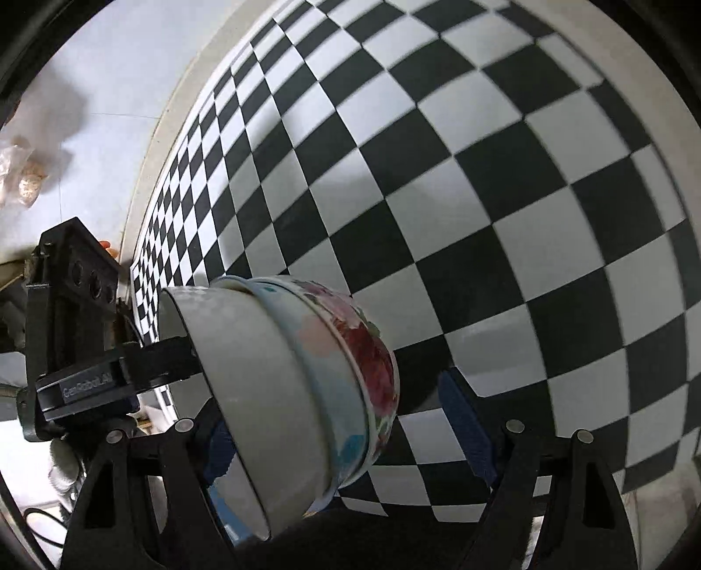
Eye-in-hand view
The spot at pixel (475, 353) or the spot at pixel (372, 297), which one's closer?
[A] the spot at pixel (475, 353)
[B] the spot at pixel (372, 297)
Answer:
A
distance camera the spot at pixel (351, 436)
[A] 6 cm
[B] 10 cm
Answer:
B
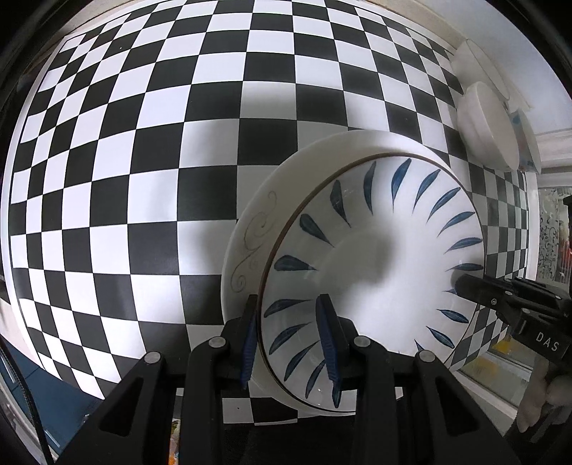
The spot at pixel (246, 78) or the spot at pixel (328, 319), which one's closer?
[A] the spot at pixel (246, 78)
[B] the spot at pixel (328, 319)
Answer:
B
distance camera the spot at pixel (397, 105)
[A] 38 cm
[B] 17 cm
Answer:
B
